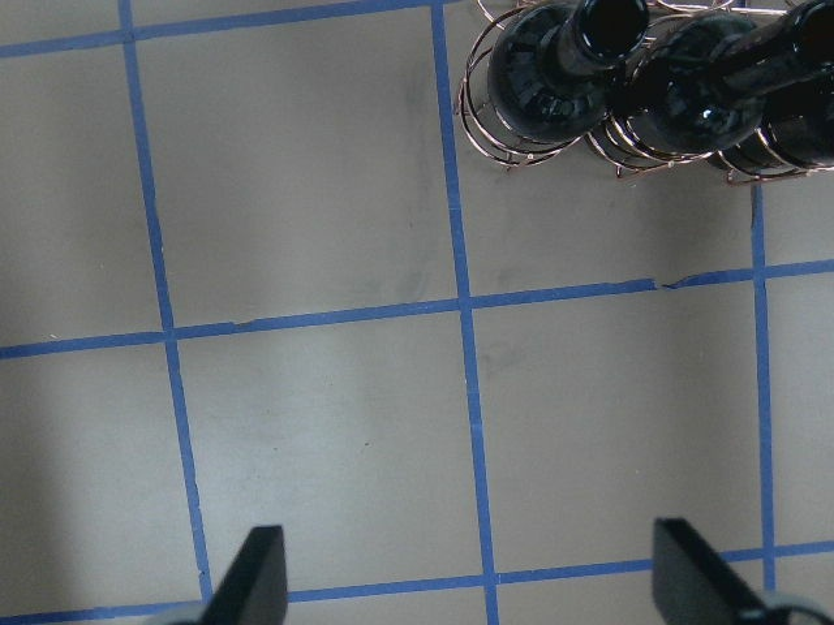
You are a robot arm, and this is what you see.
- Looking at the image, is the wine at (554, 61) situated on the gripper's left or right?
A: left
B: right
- B
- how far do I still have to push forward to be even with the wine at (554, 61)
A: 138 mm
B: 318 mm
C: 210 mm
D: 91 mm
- A
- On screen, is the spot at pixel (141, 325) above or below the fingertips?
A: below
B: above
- B
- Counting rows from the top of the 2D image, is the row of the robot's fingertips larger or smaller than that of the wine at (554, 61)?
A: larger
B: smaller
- A
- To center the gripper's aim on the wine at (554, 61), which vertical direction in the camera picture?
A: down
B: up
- B
